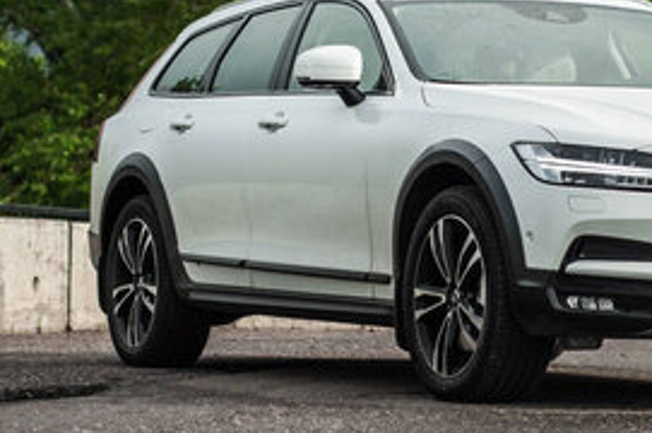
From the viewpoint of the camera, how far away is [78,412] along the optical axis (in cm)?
778

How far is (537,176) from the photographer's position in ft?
25.1

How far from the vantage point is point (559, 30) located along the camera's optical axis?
928 centimetres

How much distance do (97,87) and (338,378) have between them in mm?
22997

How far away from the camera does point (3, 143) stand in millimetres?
32751

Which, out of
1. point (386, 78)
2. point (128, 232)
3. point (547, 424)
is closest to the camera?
point (547, 424)

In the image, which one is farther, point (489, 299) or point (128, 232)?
point (128, 232)

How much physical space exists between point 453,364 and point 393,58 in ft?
4.63

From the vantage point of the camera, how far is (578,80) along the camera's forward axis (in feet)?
29.0

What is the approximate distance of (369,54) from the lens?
9176mm

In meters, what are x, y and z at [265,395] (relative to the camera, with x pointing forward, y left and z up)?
(8.68, 0.24, -0.72)

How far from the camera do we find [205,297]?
10.1 m

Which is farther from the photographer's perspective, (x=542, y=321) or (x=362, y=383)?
(x=362, y=383)

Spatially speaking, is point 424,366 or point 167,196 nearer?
point 424,366

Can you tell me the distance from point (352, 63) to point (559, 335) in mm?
1654

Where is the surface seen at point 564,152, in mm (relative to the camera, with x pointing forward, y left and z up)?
(7672, -855, 229)

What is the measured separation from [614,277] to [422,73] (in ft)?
4.98

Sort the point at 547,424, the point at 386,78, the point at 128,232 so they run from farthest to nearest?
1. the point at 128,232
2. the point at 386,78
3. the point at 547,424

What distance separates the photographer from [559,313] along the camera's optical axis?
7.58 meters

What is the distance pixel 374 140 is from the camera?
873 centimetres

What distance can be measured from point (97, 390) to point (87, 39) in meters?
22.8

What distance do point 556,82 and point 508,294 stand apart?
1.31 metres

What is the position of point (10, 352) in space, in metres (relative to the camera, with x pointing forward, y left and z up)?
(12.34, 1.79, -0.77)
